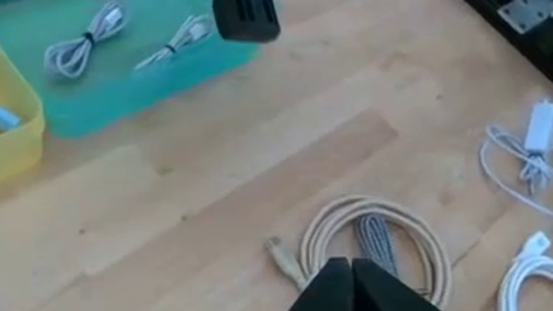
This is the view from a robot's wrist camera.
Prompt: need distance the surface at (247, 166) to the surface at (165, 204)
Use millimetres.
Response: Straight line: 89 millimetres.

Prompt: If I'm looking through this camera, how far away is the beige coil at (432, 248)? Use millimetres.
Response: About 476 millimetres from the camera.

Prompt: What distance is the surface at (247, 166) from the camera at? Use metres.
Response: I'd estimate 0.486 metres.

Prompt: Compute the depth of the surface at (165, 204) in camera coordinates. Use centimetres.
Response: 44.4 centimetres.

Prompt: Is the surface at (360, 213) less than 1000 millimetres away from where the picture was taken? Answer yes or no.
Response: yes

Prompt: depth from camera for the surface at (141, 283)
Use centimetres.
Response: Depth: 40.1 centimetres.

